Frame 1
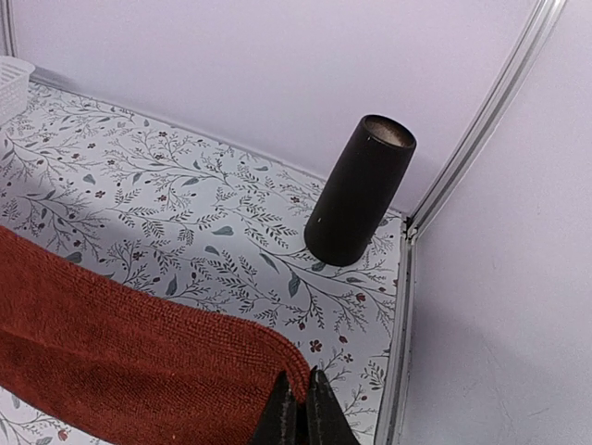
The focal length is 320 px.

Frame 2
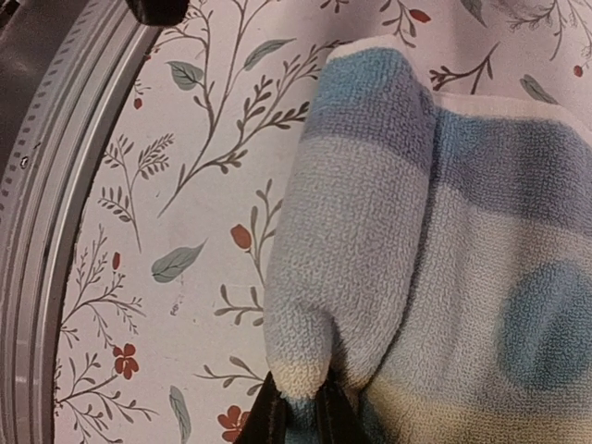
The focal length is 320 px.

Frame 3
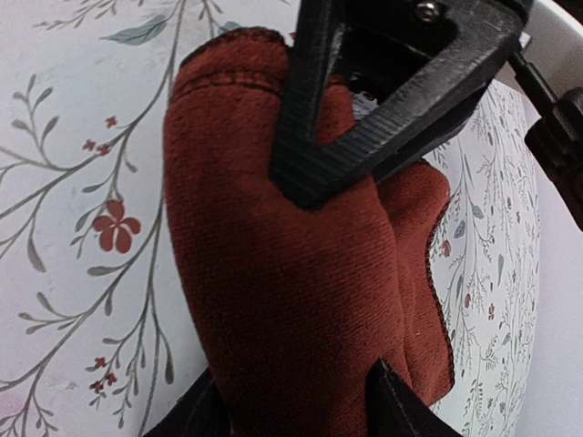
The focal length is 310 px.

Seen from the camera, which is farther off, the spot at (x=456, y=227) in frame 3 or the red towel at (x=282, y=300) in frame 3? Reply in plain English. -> Between the red towel at (x=282, y=300) in frame 3 and the spot at (x=456, y=227) in frame 3, the one that lies farther from the camera is the spot at (x=456, y=227) in frame 3.
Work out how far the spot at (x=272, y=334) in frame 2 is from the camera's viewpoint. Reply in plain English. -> The distance between the lens and the spot at (x=272, y=334) in frame 2 is 78 millimeters.
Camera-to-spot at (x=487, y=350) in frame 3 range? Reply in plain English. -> Relative to the camera, the spot at (x=487, y=350) in frame 3 sits at a depth of 225 millimeters.
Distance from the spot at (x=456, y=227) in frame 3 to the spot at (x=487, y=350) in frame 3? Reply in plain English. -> The vector from the spot at (x=487, y=350) in frame 3 to the spot at (x=456, y=227) in frame 3 has a length of 132 millimeters.
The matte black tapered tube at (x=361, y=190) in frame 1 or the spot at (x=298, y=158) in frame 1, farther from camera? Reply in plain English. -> Ranking the matte black tapered tube at (x=361, y=190) in frame 1 and the spot at (x=298, y=158) in frame 1 by depth, the farther comes out as the spot at (x=298, y=158) in frame 1.
